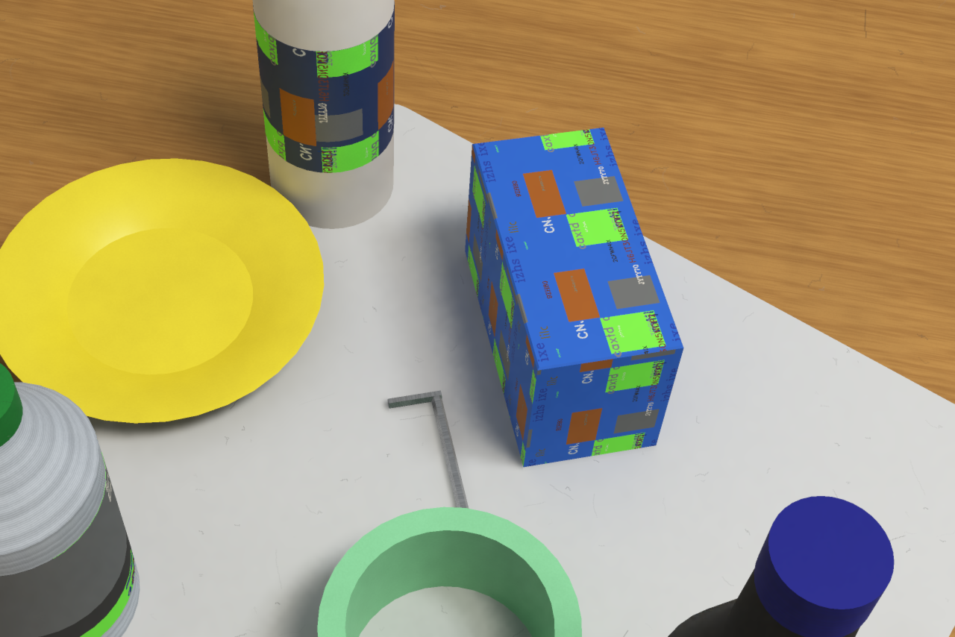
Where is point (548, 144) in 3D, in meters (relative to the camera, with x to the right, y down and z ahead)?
(0.031, -0.076, 0.633)

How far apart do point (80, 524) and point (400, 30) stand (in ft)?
1.237

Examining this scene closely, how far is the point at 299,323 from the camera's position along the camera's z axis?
0.644 meters

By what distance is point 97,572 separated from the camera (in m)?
0.523

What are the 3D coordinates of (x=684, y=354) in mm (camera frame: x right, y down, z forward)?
(94, 16, 663)

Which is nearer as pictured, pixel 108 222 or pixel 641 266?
pixel 641 266

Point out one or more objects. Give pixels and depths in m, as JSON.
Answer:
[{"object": "plate", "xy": [157, 289], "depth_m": 0.665}]

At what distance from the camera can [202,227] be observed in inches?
27.01

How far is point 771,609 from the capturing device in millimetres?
353

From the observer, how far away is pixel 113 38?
0.768 m

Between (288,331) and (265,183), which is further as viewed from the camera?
(265,183)

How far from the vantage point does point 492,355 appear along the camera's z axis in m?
0.657

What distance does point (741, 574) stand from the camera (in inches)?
23.57

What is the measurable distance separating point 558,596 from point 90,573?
169mm

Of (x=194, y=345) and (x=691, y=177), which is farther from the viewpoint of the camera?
(x=691, y=177)

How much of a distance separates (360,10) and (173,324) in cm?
16.7

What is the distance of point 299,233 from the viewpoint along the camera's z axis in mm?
673

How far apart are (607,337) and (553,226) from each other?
2.34 inches
